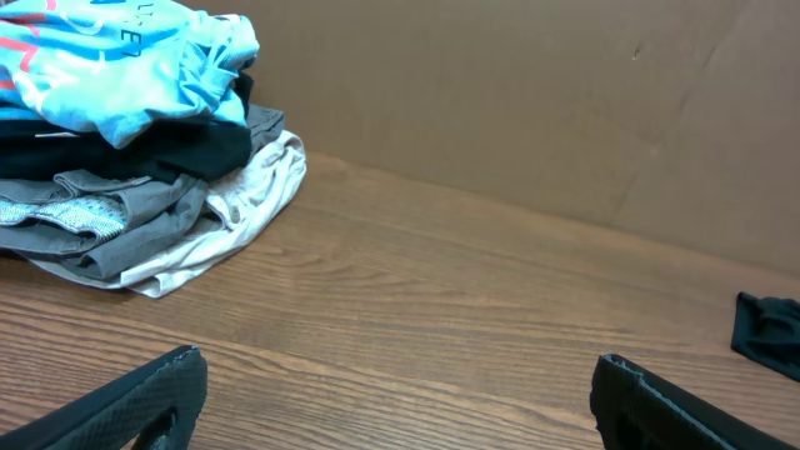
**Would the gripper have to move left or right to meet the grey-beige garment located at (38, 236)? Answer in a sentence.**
To grasp the grey-beige garment located at (38, 236), the jaws have to slide left.

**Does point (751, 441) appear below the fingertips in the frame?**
Yes.

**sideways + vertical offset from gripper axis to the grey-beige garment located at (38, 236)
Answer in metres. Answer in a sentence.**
The alignment correction needed for the grey-beige garment located at (38, 236) in the gripper frame is 0.247 m left and 0.055 m down.

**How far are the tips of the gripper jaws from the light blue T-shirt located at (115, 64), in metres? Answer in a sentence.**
Distance from the claw tips to the light blue T-shirt located at (115, 64) is estimated at 0.365 m.

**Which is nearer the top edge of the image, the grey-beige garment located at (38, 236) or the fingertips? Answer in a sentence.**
The grey-beige garment located at (38, 236) is closer to the top edge than the fingertips.

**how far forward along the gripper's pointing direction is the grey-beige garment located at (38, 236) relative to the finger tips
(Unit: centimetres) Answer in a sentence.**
In the gripper's forward direction, the gap from the tips to the grey-beige garment located at (38, 236) measures 17.1 cm.

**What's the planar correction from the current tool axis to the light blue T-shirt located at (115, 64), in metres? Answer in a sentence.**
In gripper coordinates, pointing the fingers straight at the light blue T-shirt located at (115, 64) calls for a shift of 0.232 m left and 0.047 m up.

